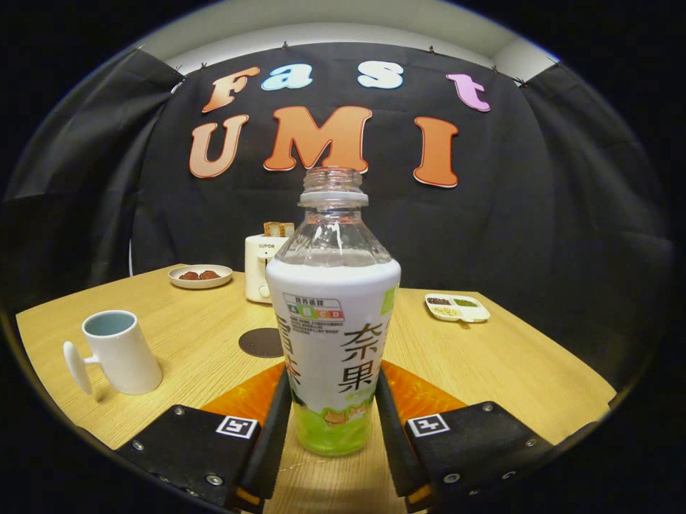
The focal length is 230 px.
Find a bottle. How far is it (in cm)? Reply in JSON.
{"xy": [331, 335], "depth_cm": 8.6}
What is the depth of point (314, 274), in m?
0.080
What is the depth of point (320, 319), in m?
0.084
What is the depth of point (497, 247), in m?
0.629
